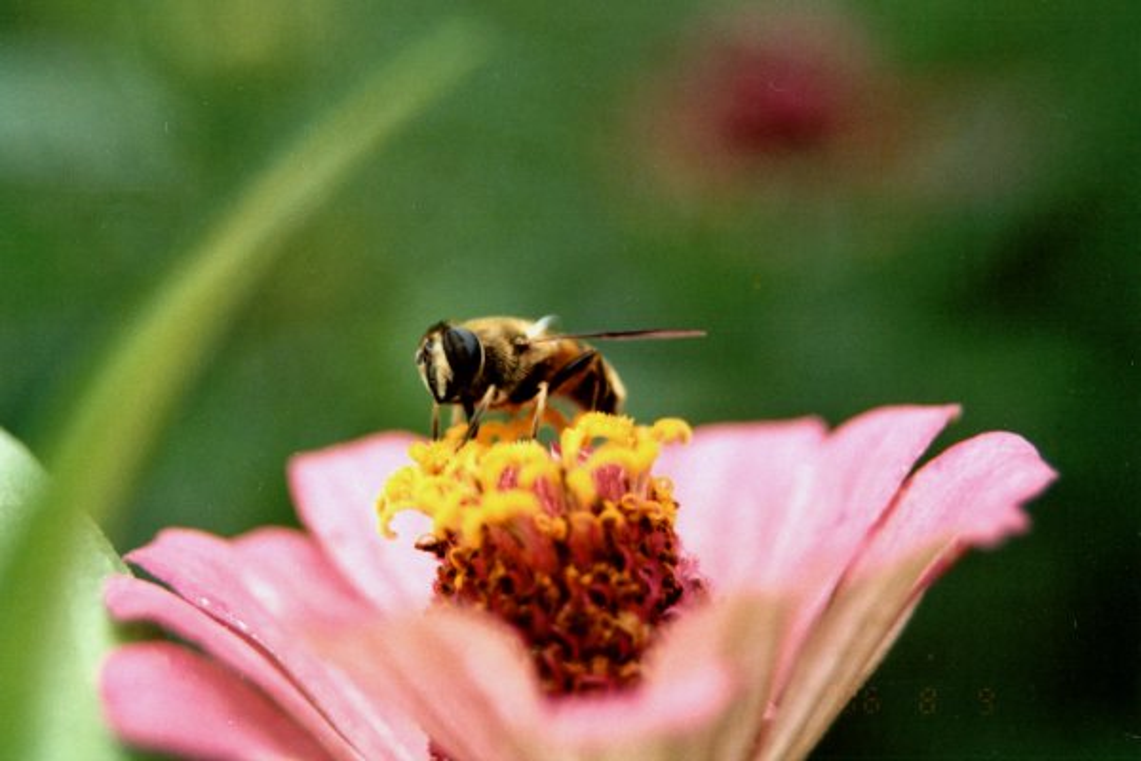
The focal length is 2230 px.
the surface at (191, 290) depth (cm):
9.1
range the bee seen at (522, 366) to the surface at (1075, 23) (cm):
7.6
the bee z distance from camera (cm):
13.4
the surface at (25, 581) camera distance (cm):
8.8
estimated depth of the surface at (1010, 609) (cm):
16.7
